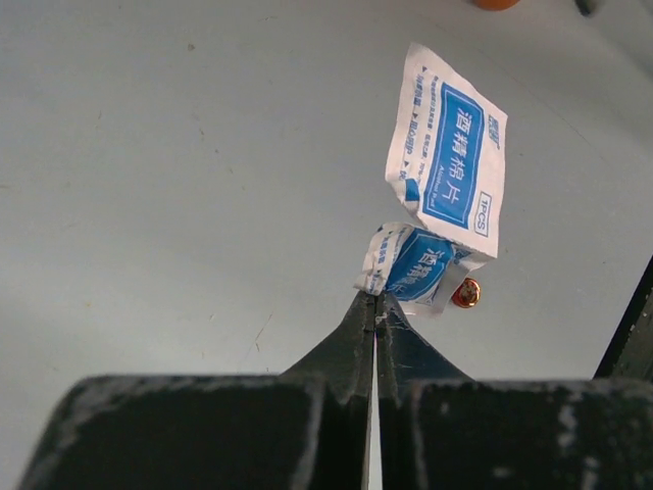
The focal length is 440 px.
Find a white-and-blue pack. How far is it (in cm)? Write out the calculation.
Position in the image: (446, 155)
Opposite edges: (439, 235), (454, 71)
Span in the image = sqrt((454 - 439)^2 + (235 - 71)^2) = 165 px
Real span ≈ 4.8 cm
Distance from the camera = focal length * real span / span in the image = 440 * 4.8 / 165 = 12.8 cm
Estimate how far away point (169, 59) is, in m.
0.292
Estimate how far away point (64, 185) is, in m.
0.275
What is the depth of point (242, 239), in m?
0.314
